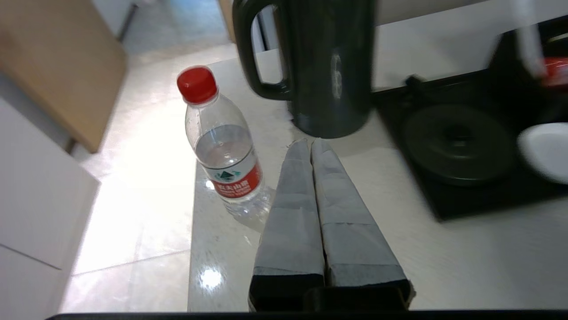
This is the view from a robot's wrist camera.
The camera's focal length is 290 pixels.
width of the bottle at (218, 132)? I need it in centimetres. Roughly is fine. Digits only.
6
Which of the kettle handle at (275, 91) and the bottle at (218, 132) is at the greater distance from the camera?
kettle handle
